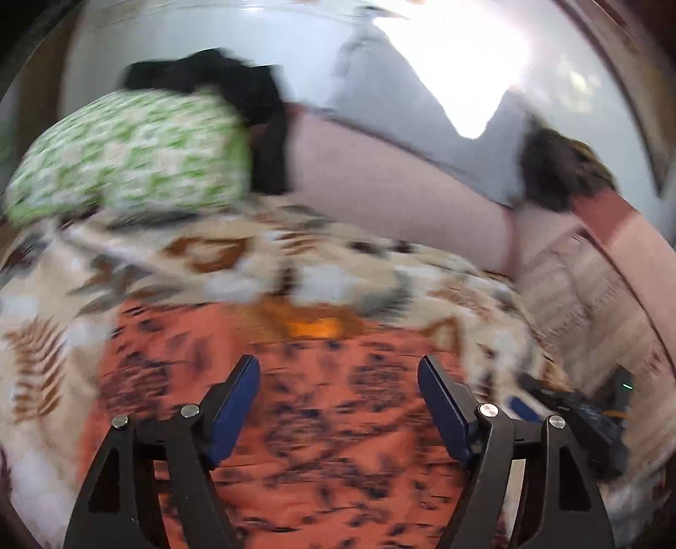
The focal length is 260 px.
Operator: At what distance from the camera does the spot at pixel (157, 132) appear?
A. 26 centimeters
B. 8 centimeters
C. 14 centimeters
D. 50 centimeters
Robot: A
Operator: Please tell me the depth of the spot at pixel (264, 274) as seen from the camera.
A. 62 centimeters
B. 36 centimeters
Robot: B
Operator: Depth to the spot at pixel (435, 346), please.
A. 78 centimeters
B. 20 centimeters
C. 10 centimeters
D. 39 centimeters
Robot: D
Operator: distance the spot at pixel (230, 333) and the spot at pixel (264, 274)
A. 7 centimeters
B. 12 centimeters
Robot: B
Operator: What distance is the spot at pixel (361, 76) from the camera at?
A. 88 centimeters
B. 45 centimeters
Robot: B
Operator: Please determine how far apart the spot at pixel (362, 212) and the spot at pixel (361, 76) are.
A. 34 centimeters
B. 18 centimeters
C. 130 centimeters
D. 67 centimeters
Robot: A
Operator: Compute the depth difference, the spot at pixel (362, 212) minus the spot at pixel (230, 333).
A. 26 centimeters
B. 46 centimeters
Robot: A
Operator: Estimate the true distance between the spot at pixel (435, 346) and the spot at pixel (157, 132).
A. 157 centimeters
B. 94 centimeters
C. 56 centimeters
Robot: C
